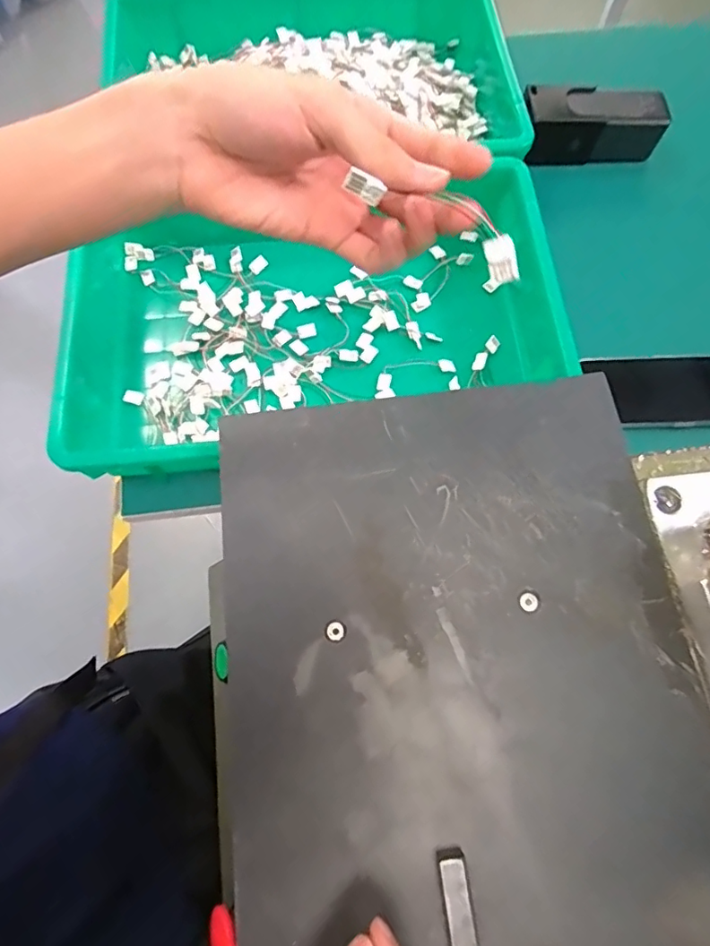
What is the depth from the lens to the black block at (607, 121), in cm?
58.1
